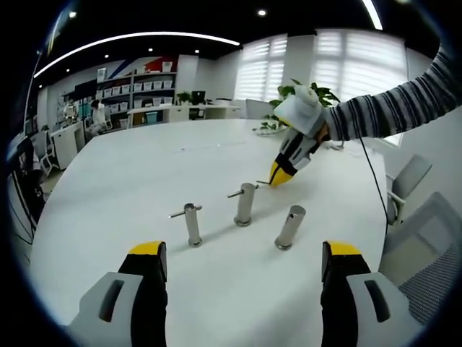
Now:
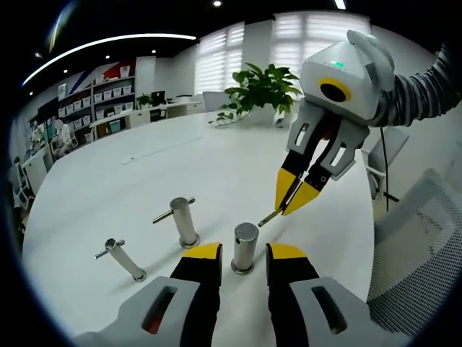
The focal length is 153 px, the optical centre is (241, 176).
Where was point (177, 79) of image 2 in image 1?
[218, 82]
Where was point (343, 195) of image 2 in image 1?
[364, 209]
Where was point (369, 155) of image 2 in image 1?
[394, 182]
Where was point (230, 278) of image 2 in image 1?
[273, 252]
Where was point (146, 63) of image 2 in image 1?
[189, 61]
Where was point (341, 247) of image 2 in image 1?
[356, 246]
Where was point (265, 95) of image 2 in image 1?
hidden
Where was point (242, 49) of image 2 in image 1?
[284, 61]
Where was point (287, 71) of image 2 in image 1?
[328, 92]
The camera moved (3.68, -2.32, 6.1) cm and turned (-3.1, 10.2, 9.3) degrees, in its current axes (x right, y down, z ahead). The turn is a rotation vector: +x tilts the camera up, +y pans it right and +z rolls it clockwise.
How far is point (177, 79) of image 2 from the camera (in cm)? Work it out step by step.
Match in image 1: (218, 82)
Lens distortion: too large to triangulate
Estimated depth: about 405.8 cm
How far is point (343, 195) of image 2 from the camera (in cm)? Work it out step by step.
Match in image 1: (364, 209)
Lens distortion: too large to triangulate
Estimated depth: about 27.7 cm
